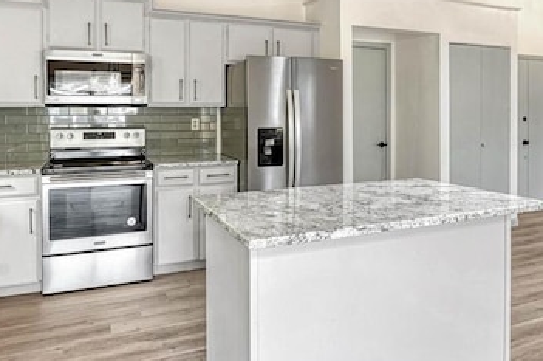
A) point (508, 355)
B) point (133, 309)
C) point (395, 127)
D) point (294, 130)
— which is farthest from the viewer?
point (395, 127)

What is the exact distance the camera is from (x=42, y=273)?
373 cm

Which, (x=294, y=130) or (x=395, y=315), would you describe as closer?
(x=395, y=315)

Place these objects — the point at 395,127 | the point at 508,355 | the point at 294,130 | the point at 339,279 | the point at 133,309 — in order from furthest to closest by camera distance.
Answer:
the point at 395,127, the point at 294,130, the point at 133,309, the point at 508,355, the point at 339,279

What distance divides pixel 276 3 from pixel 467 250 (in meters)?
3.73

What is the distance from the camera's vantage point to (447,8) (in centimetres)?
521

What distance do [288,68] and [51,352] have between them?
2.75 metres

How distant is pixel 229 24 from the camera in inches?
176

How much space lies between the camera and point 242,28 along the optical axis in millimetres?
4512

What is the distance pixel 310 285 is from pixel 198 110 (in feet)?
10.6

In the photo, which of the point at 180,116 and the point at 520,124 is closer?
the point at 180,116

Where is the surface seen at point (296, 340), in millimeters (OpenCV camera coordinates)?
(93, 576, 1789)

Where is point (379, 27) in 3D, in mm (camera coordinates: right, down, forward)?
(1133, -1602, 4863)

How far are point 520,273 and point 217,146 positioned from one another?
9.78 feet

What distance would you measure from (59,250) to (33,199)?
1.42ft

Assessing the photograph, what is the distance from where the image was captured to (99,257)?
3.86 m

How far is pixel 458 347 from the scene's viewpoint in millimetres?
2113

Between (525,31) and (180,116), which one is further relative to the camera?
(525,31)

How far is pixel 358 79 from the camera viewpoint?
5631 mm

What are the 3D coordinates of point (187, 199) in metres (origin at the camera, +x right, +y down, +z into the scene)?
(-0.71, 0.15, 4.17)

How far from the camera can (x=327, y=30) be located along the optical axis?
4.84m

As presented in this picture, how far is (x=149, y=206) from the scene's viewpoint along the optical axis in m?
3.97

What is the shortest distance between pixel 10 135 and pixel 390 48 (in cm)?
422
